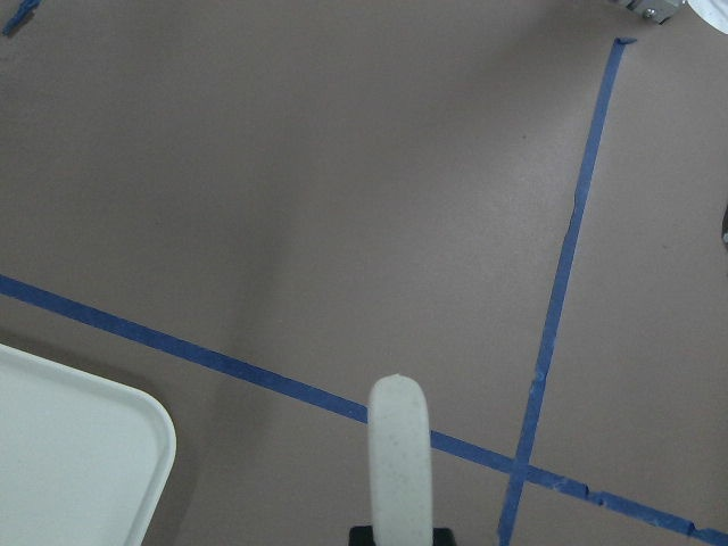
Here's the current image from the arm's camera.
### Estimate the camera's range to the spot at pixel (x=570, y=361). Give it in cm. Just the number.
35.6

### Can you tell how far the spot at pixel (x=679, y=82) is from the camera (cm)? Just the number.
42.8

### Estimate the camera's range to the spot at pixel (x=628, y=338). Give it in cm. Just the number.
36.8

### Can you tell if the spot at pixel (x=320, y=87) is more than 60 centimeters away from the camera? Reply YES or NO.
NO

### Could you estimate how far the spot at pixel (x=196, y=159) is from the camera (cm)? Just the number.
34.0

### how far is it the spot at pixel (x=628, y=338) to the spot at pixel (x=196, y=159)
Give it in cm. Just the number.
31.6

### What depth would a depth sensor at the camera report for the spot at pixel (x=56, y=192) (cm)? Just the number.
32.0

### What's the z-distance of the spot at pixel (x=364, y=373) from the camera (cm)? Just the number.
32.9

